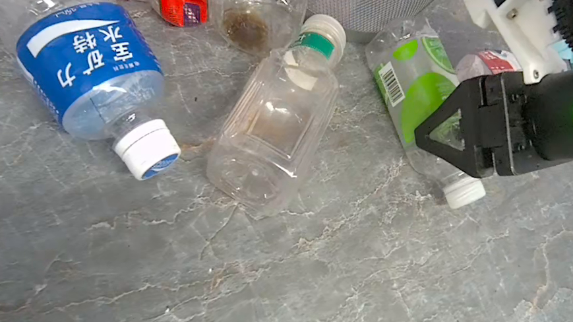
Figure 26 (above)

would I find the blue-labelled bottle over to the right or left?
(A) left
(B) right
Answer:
A
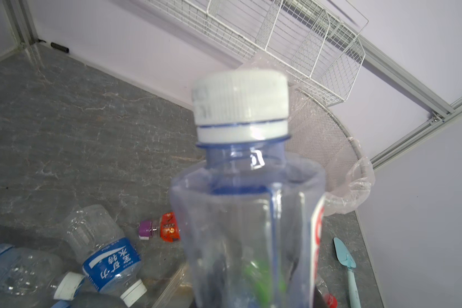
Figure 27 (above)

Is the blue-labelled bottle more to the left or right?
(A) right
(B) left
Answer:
B
